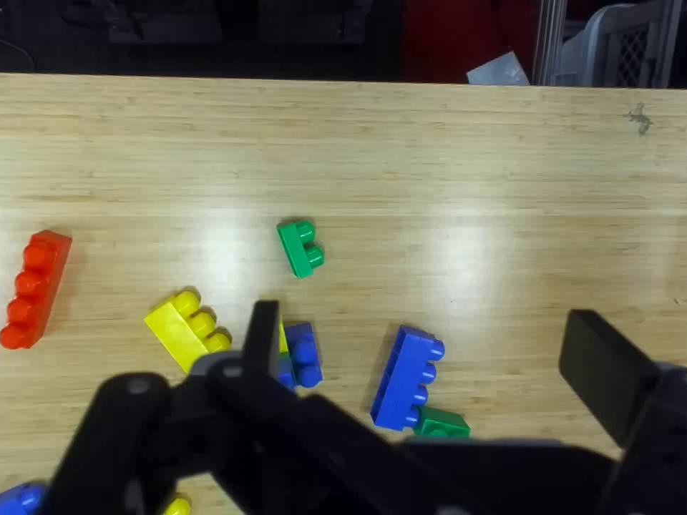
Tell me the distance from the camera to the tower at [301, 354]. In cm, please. approx. 60.5 cm
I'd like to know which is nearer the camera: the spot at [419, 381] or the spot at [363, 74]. the spot at [419, 381]
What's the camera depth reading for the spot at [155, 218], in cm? approx. 59.8 cm
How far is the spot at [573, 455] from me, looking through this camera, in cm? approx. 9.7 cm
